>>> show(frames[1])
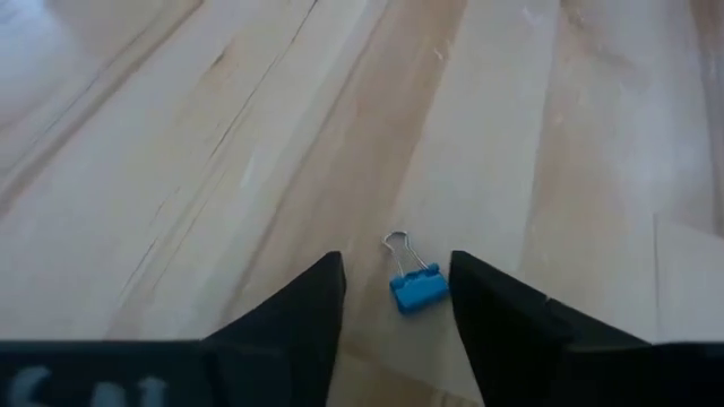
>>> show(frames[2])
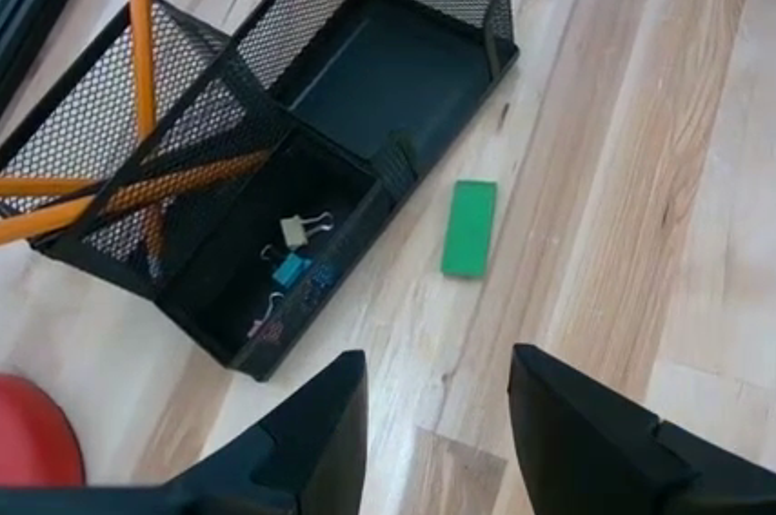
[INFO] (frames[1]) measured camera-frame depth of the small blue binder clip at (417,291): 9.4 cm
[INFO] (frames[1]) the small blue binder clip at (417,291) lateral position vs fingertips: right 0.4 cm
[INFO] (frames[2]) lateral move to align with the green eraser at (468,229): right 2.5 cm
